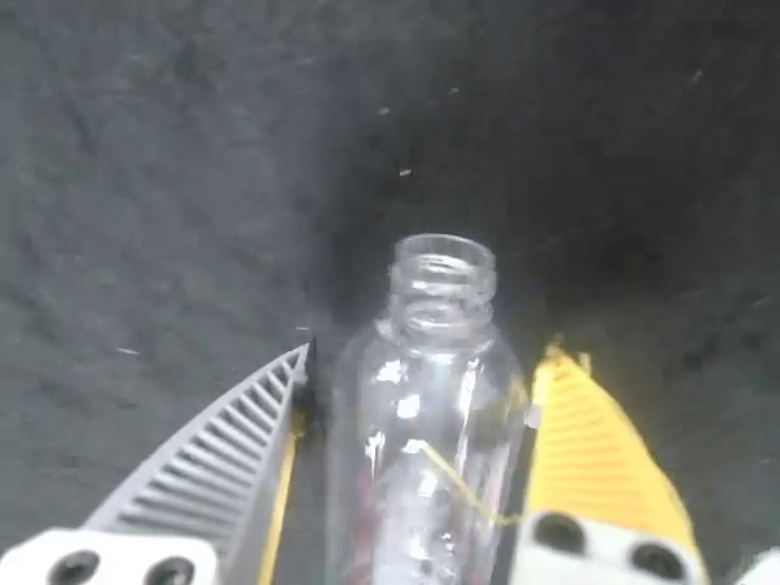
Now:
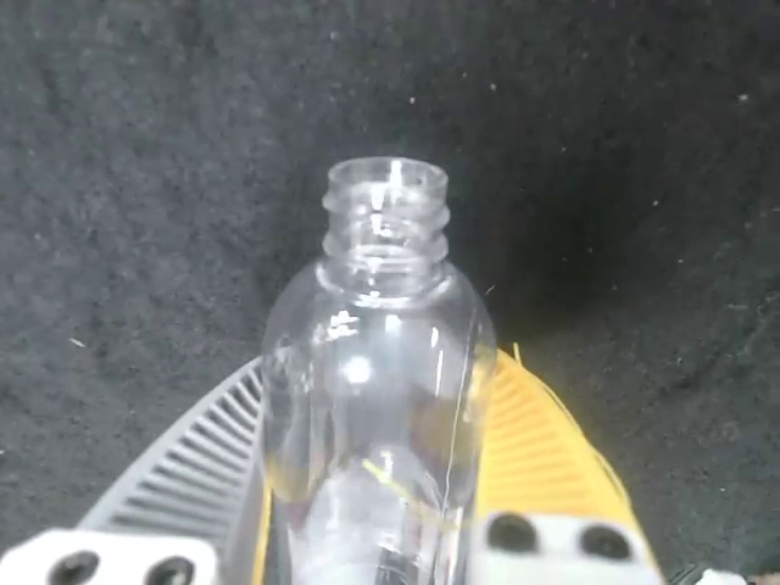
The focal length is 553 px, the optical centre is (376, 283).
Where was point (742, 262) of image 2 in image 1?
[732, 230]
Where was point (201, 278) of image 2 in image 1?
[219, 285]
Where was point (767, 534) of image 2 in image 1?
out of view
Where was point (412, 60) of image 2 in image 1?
[379, 72]
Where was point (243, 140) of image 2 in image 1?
[241, 159]
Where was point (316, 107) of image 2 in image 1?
[300, 124]
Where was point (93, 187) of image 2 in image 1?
[121, 212]
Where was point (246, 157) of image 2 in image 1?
[246, 174]
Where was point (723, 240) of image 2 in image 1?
[708, 210]
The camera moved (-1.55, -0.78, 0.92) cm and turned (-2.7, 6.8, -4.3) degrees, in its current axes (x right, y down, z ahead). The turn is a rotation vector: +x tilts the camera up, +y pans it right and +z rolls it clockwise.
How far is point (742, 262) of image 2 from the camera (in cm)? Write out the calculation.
Same point in image 1: (732, 230)
Lens distortion: small
Without the rotation = (732, 230) rotated by (2.7, -6.8, 4.3) degrees = (650, 231)
Shift in x = 650 - 742 = -92 px
Pixels from centre = 650 - 376 = 274 px
Depth = (focal length · move right - pixels from centre · move ahead) / shift = (553 · (-1.55) - 274 · 0.92) / (-92) = (-857.15 - 252.08) / (-92) = -1109.23 / (-92) = 12.1 cm
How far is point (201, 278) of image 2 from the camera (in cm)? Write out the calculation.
Same point in image 1: (219, 285)
Lens distortion: small
Without the rotation = (219, 285) rotated by (2.7, -6.8, 4.3) degrees = (146, 244)
Shift in x = 146 - 201 = -55 px
Pixels from centre = 146 - 376 = -230 px
Depth = (focal length · move right - pixels from centre · move ahead) / shift = (553 · (-1.55) - (-230) · 0.92) / (-55) = (-857.15 - (-211.6)) / (-55) = -645.55 / (-55) = 11.7 cm
